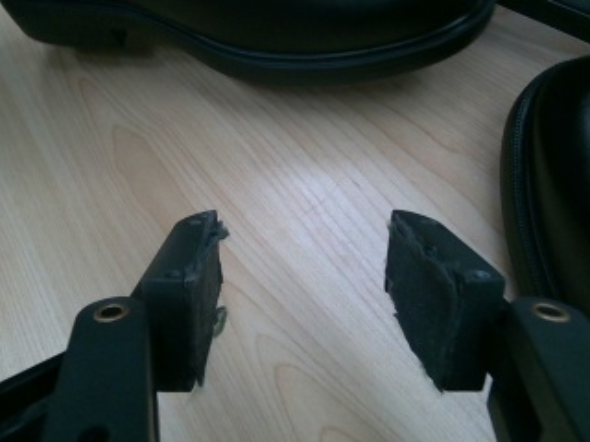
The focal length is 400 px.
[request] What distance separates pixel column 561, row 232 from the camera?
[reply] 14.6 cm.
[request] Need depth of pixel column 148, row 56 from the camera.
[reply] 26.5 cm.
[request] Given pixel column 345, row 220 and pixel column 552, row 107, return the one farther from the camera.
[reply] Pixel column 345, row 220.
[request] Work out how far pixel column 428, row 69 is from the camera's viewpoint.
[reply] 22.7 cm.
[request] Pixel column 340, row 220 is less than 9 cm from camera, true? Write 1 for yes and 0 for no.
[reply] 0
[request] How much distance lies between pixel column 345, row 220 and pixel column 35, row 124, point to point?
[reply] 21.3 cm.
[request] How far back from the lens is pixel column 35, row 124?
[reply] 25.2 cm.
